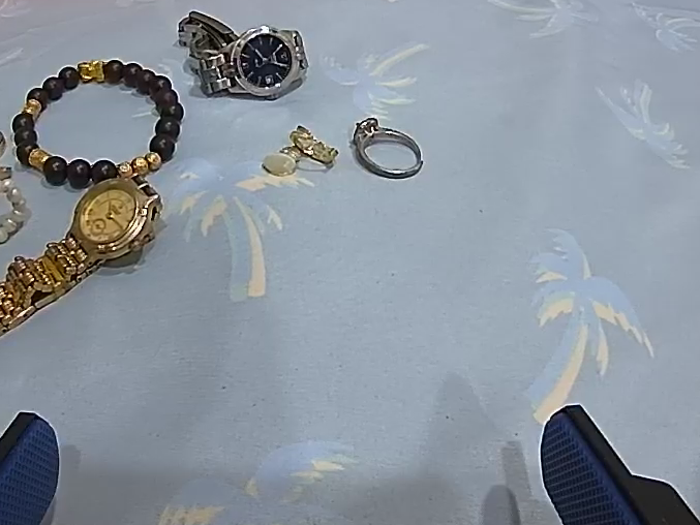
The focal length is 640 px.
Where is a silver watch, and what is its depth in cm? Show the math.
Position in the image: (245, 55)
Endpoints: (233, 97), (246, 30)
Apparent size = √((246 − 233)² + (97 − 30)²) = 68 px
True size ≈ 2.4 cm
Distance = focal length × true size / apparent size = 640 × 2.4 / 68 = 22.6 cm
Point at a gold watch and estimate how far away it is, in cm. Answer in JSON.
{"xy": [65, 259], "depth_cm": 16.1}
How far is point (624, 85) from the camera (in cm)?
23.2
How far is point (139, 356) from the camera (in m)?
0.15
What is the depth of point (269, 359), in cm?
14.7
